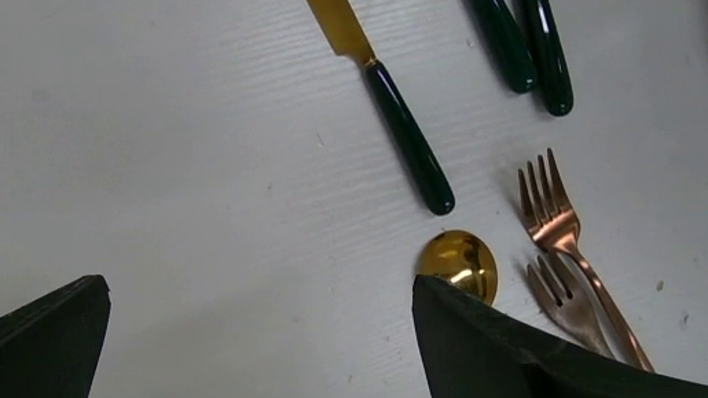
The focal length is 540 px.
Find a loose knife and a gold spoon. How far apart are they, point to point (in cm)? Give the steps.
Loose knife: pixel (363, 48), depth ≈ 25.6 cm
Gold spoon: pixel (455, 266), depth ≈ 27.6 cm
Difference in the image plane ≈ 11.7 cm
Depth difference = 27.6 - 25.6 = 2.0 cm
Total distance = sqrt(difference in the image plane^2 + depth difference^2) = sqrt(11.7^2 + 2.0^2) = 11.9 cm
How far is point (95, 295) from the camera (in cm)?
14.1
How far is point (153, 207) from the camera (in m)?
0.26
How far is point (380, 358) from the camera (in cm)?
28.5
